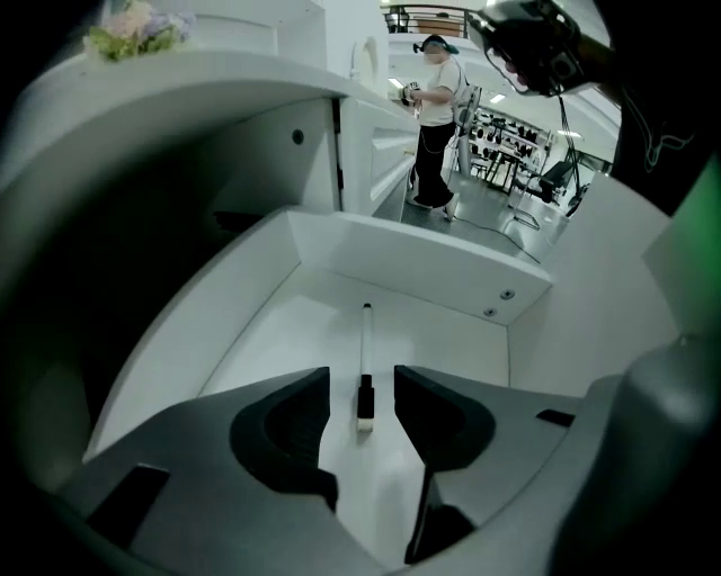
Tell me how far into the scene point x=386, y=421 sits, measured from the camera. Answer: Close to 0.120 m.
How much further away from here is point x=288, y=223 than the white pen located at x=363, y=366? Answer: 0.036 m behind.
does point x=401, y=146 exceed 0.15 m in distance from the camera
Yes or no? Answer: Yes.
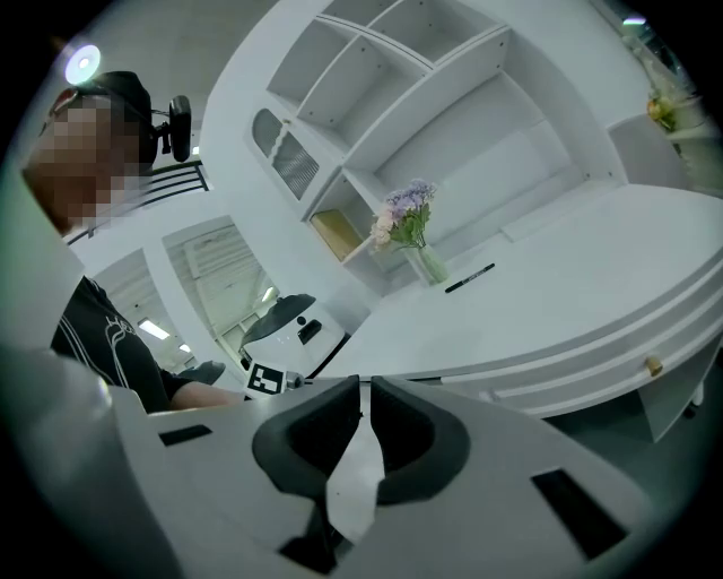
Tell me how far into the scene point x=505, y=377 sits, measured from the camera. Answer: Close to 0.169 m.
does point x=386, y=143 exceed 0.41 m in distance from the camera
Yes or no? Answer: Yes.
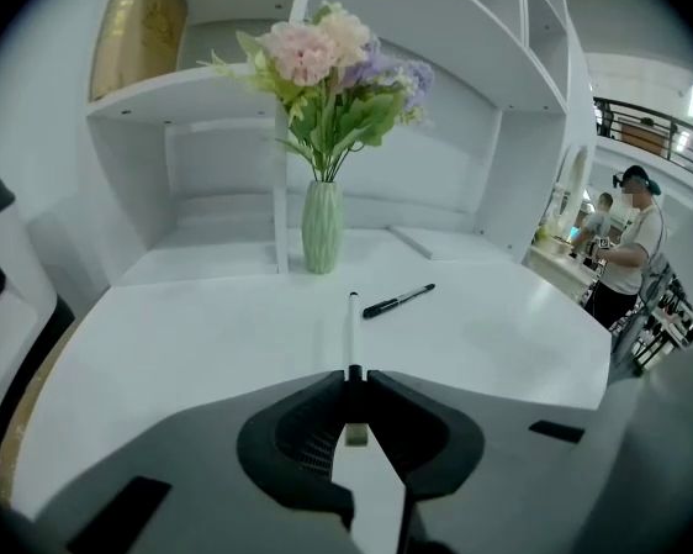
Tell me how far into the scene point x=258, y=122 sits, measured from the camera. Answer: Close to 0.329 m.
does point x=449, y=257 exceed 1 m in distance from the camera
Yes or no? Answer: No.
